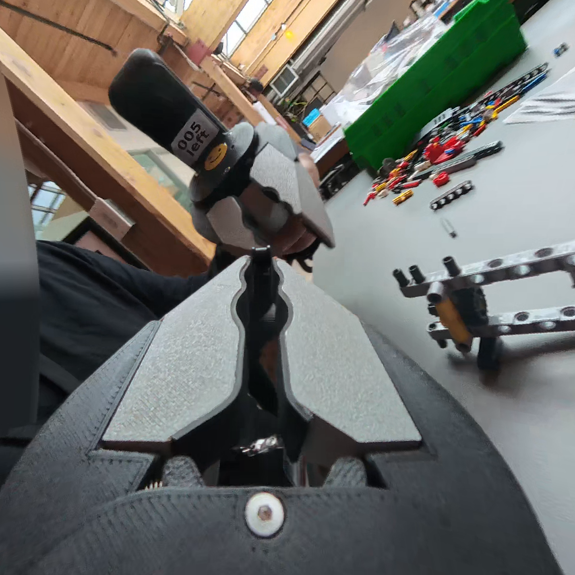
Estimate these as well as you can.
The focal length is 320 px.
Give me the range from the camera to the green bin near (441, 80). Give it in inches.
approximately 21.8 inches
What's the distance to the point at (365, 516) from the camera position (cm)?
approximately 5.0 centimetres
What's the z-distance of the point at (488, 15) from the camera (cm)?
approximately 50.6 centimetres
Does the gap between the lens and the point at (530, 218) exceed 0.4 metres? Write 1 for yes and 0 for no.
0
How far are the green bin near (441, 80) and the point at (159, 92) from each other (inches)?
approximately 20.4 inches
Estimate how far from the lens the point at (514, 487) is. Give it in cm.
approximately 6.0 centimetres
